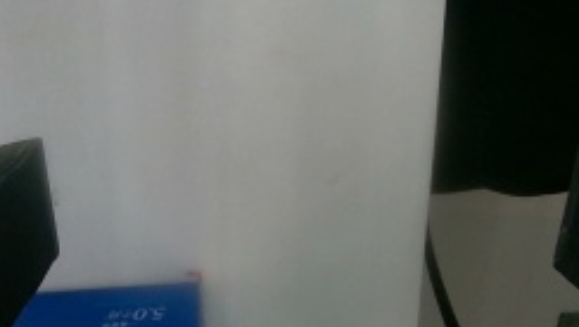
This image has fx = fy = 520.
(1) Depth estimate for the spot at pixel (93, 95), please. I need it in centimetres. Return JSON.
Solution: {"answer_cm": 26.9}
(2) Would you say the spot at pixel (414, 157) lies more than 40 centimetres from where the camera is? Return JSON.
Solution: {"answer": false}
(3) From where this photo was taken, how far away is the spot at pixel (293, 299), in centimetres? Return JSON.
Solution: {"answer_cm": 33.6}
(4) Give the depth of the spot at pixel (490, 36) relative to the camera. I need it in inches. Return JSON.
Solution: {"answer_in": 16.9}
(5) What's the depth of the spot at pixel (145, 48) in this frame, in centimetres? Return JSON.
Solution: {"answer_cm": 26.5}
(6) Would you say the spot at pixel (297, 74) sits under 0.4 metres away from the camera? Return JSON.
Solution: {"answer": true}
